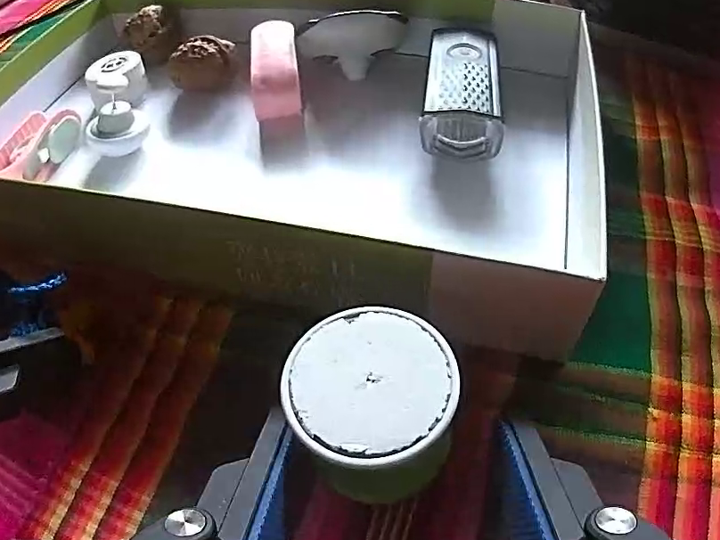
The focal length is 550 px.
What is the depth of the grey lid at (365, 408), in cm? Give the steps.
True span ≈ 3.3 cm
Edges: (308, 447), (452, 350)
Span in the image = √((452 - 308)² + (447 - 350)²) = 174 px
Depth = focal length × true span / span in the image = 550 × 3.3 / 174 = 10.4 cm
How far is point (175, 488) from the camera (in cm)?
11.7
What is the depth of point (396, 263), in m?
0.119
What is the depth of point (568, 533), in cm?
7.5
